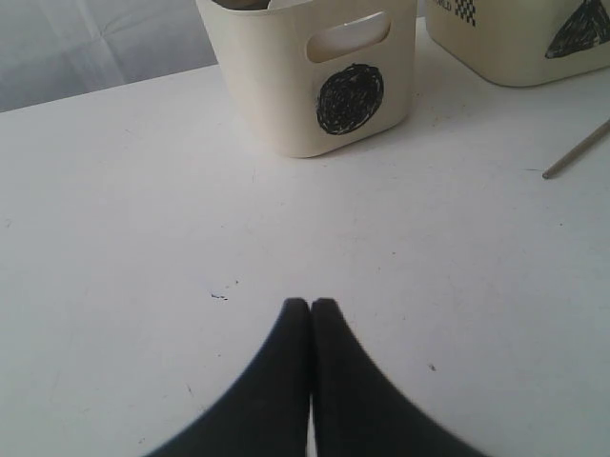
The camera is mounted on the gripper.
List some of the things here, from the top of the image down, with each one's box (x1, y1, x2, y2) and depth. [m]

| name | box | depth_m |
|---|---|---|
| cream plastic basket | [197, 0, 417, 157] | 0.420 |
| cream plastic basket | [426, 0, 610, 87] | 0.457 |
| brown wooden stick | [542, 119, 610, 179] | 0.409 |

